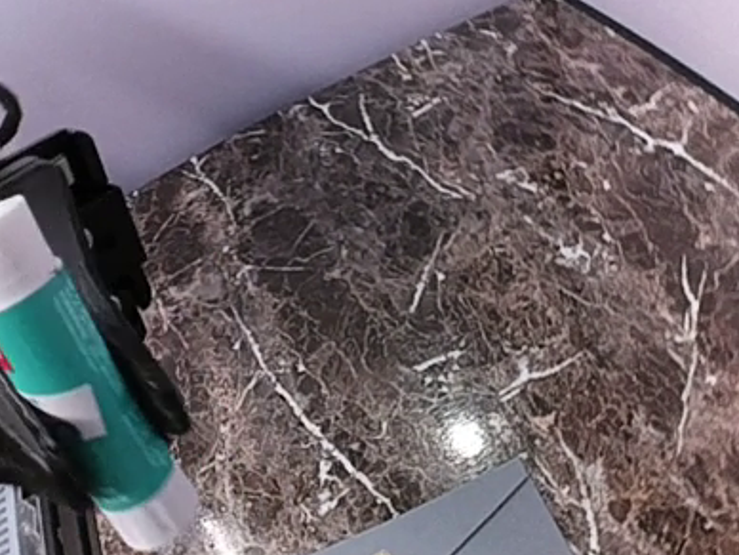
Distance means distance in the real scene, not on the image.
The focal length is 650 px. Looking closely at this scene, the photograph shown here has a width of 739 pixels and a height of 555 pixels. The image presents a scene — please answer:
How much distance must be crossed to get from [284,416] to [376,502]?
10.9cm

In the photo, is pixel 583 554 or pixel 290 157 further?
pixel 290 157

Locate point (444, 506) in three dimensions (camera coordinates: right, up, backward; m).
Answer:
(0.050, -0.156, -0.425)

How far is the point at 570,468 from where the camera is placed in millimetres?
416

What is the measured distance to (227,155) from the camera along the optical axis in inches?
29.74

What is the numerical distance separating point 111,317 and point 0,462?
46 mm

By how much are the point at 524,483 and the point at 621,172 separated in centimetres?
30.4

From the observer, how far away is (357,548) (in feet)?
1.389

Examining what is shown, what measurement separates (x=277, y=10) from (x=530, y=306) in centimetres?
48.1

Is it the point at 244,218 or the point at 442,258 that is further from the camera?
the point at 244,218

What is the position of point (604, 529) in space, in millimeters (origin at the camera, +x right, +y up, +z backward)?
(151, -164, -383)

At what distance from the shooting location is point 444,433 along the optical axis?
1.515ft

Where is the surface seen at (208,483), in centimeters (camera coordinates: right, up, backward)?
(-12.8, -16.3, -49.0)

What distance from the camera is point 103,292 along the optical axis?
0.423 feet

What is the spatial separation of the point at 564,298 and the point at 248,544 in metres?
0.307

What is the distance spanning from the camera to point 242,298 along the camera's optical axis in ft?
1.982

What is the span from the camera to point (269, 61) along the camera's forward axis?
2.560 ft

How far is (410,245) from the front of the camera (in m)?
0.583

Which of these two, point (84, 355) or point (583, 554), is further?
point (583, 554)

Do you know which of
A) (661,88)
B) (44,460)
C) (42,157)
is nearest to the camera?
(44,460)

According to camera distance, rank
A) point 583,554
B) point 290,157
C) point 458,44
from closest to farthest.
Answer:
point 583,554, point 290,157, point 458,44

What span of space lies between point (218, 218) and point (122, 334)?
1.908ft

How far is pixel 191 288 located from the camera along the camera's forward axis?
2.071 feet
